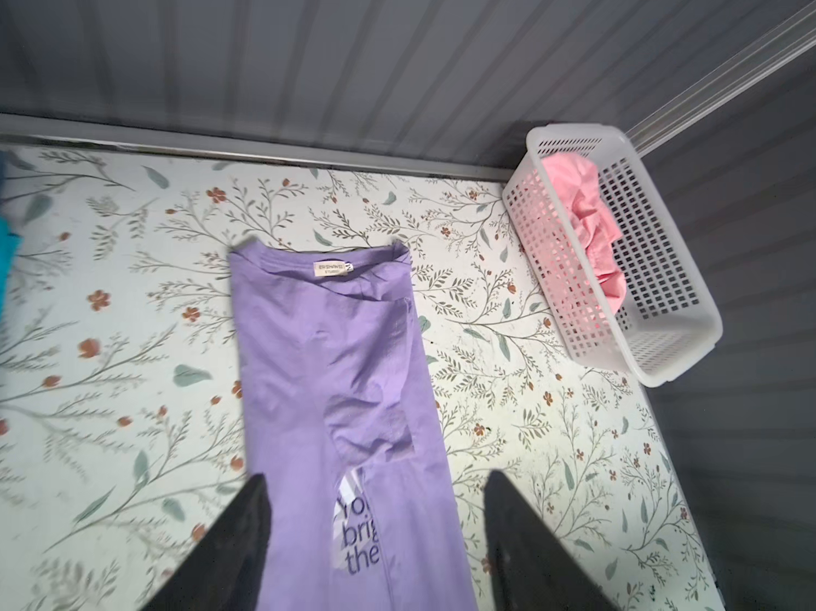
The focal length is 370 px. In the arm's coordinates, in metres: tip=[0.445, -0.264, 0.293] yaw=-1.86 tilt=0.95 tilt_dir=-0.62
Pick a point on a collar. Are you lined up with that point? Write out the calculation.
Collar: at (333, 262)
Where the gripper would land if it went straight down: (244, 467)
Gap right in the image ≈ 0.074 m
Gap up in the image ≈ 0.204 m
Image right, in the arm's axes = (cos(yaw), sin(yaw)) = (cos(-1.86), sin(-1.86)) = (-0.285, -0.958)
Image up, in the arm's axes = (-sin(yaw), cos(yaw)) = (0.958, -0.285)
Move = gap right × image right + gap up × image up = 0.074 × (-0.285, -0.958) + 0.204 × (0.958, -0.285) = (0.174, -0.129) m
New position = tip + move = (0.445, -0.264) + (0.174, -0.129) = (0.619, -0.393) m
Distance to move = √(0.174² + (-0.129)²) = 0.217 m
Lined up (within 0.02 m)? 0.217 ≥ 0.02, so no
